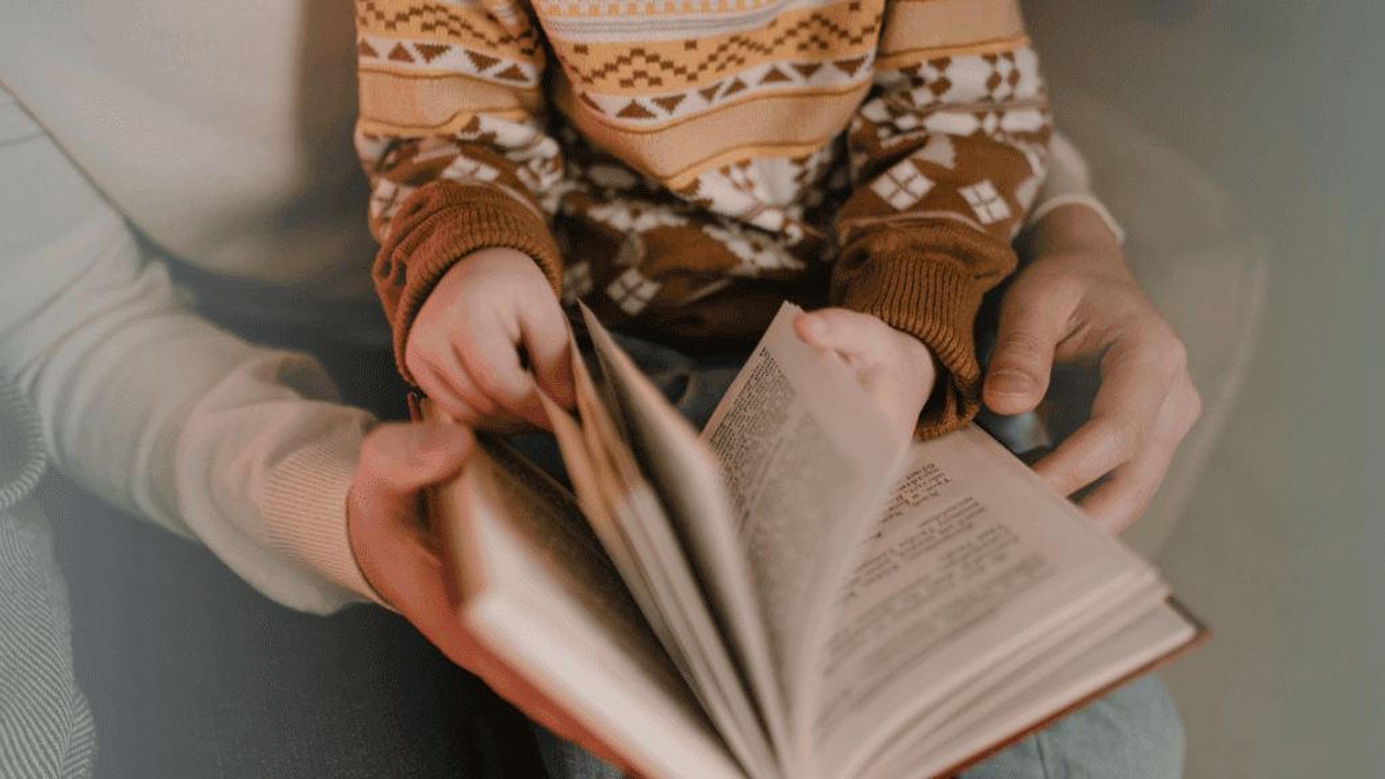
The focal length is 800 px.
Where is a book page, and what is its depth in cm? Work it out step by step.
Location: (698, 520)
Edge pixels: (590, 313), (786, 748)
Size in pixels = sqrt((786 - 590)^2 + (748 - 313)^2) = 477 px
Physical size: about 14.0 cm
Depth = focal length * physical size / size in pixels = 800 * 14.0 / 477 = 23.5 cm
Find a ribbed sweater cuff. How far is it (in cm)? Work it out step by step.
Location: (449, 241)
Edge pixels: (376, 286), (526, 207)
Size in pixels = sqrt((526 - 376)^2 + (286 - 207)^2) = 170 px
Physical size: about 8.0 cm
Depth = focal length * physical size / size in pixels = 800 * 8.0 / 170 = 37.6 cm
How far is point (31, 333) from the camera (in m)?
0.412
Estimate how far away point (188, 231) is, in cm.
44.5
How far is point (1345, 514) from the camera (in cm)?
46.0
